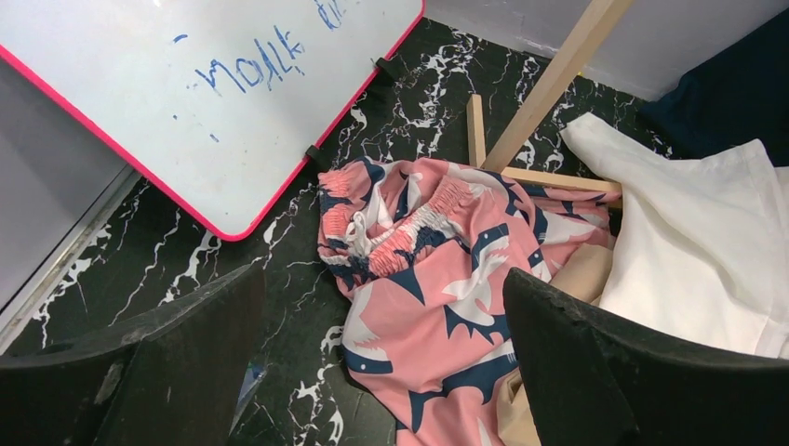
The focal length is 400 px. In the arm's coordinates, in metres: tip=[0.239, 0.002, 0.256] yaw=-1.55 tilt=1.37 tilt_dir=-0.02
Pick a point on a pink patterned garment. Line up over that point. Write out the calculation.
Pink patterned garment: pixel (434, 223)
Spot straight below the gripper: (336, 371)
Gap right in the picture ≈ 0.079 m
Gap up in the picture ≈ 0.123 m
Picture right, in the arm's axes = (cos(yaw), sin(yaw)) = (cos(-1.55), sin(-1.55)) = (0.021, -1.000)
Picture up, in the arm's axes = (-sin(yaw), cos(yaw)) = (1.000, 0.021)
Move = gap right · picture right + gap up · picture up = 0.079 · (0.021, -1.000) + 0.123 · (1.000, 0.021) = (0.125, -0.076) m
New position = tip + move = (0.239, 0.002) + (0.125, -0.076) = (0.364, -0.074) m
Length of the move = √(0.125² + (-0.076)²) = 0.146 m
Lined up before moving (within 0.02 m)? 0.146 ≥ 0.02, so no
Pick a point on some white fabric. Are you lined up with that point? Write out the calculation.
White fabric: pixel (697, 283)
Spot straight below the gripper: (336, 371)
Gap right in the picture ≈ 0.340 m
Gap up in the picture ≈ 0.077 m
Picture right, in the arm's axes = (cos(yaw), sin(yaw)) = (cos(-1.55), sin(-1.55)) = (0.021, -1.000)
Picture up, in the arm's axes = (-sin(yaw), cos(yaw)) = (1.000, 0.021)
Move = gap right · picture right + gap up · picture up = 0.340 · (0.021, -1.000) + 0.077 · (1.000, 0.021) = (0.084, -0.338) m
New position = tip + move = (0.239, 0.002) + (0.084, -0.338) = (0.323, -0.336) m
Length of the move = √(0.084² + (-0.338)²) = 0.348 m
Lined up (within 0.02 m)? 0.348 ≥ 0.02, so no
